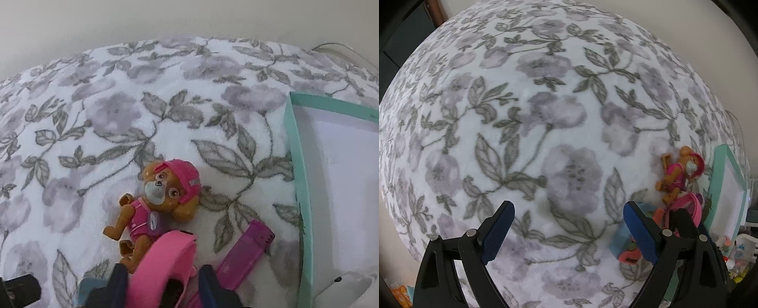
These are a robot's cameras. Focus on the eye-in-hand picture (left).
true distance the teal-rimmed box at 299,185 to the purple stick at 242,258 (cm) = 6.9
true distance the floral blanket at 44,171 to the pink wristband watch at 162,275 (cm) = 19.1
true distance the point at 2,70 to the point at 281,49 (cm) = 66.3
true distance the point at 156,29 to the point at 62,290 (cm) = 41.4
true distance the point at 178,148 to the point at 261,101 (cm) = 10.5
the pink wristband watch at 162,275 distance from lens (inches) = 3.7
